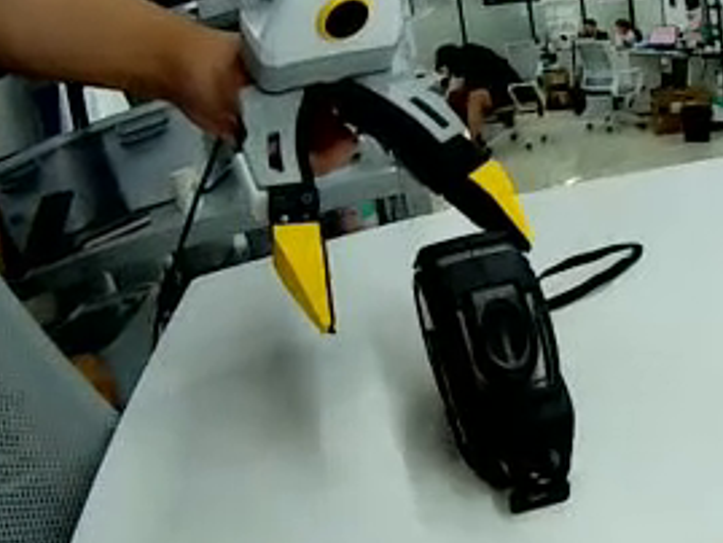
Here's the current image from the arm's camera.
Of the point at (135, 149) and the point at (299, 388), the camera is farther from the point at (135, 149).
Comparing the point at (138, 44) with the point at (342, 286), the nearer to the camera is the point at (138, 44).
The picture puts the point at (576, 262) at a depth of 36.9 centimetres.
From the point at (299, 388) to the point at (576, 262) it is 20.3 centimetres.
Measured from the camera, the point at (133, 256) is 102.5 centimetres away.
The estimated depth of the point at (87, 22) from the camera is 30.2 centimetres.
